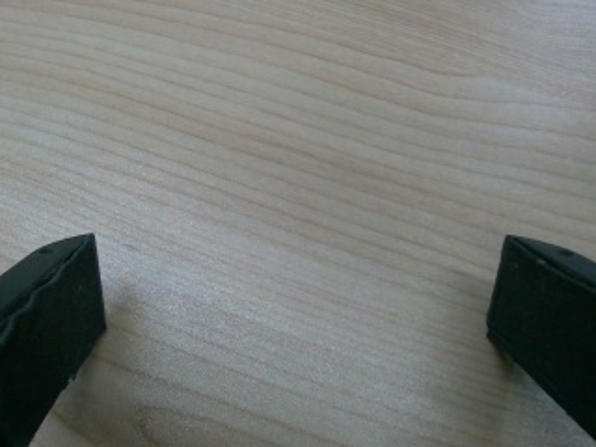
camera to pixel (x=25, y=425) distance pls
Approximately 5.7 cm.

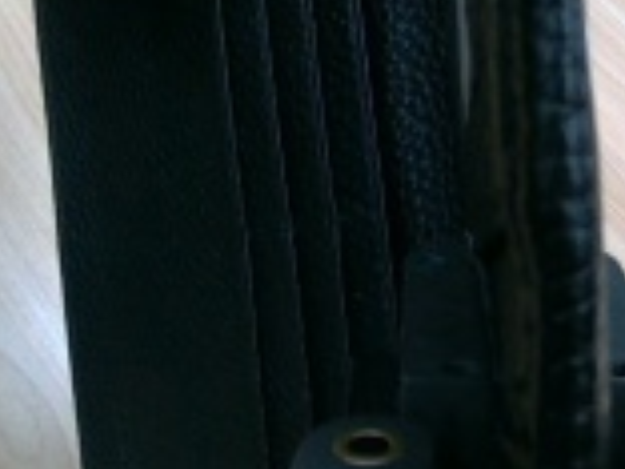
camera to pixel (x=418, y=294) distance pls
Approximately 9.7 cm.

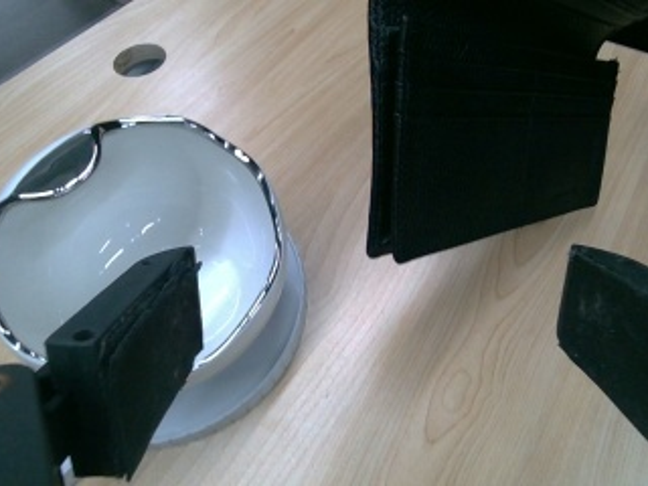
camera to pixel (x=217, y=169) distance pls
Approximately 24.0 cm.

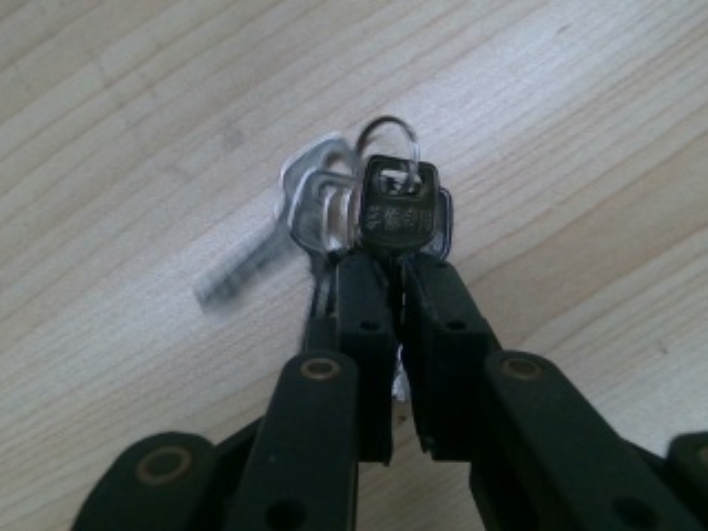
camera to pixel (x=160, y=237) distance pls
Approximately 11.6 cm.

